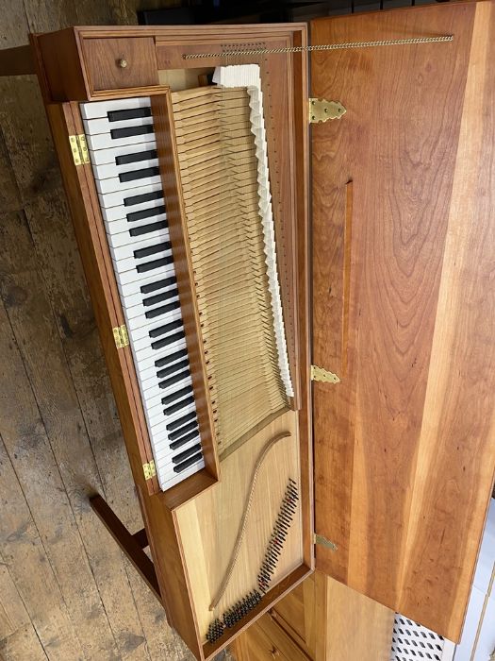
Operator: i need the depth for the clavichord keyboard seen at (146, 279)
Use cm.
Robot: Somewhere near 152.4 centimeters.
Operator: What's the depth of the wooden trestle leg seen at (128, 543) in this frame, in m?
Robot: That's 2.101 meters.
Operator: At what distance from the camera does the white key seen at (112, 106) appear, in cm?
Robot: Close to 140.0 centimeters.
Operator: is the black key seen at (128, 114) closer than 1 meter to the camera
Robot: no
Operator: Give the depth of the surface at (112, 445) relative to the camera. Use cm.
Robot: Maybe 230.1 centimeters.
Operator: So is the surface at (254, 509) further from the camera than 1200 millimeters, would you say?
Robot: yes
